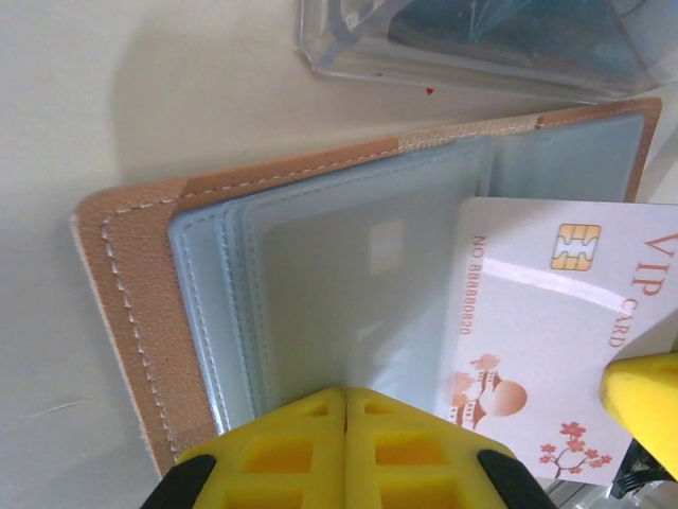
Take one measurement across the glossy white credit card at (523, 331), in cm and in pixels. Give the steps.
Real span: about 4.6 cm
Endpoints: (445, 323), (631, 344)
Apparent span = sqrt((631 - 445)^2 + (344 - 323)^2) = 187 px
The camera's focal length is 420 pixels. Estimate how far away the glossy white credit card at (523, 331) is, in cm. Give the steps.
Distance = focal length * real span / apparent span = 420 * 4.6 / 187 = 10.3 cm
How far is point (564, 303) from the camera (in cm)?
10.2
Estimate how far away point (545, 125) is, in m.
0.106
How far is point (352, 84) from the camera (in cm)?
7.9
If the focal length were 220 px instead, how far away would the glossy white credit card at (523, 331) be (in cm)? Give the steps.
Distance = focal length * real span / apparent span = 220 * 4.6 / 187 = 5.4 cm
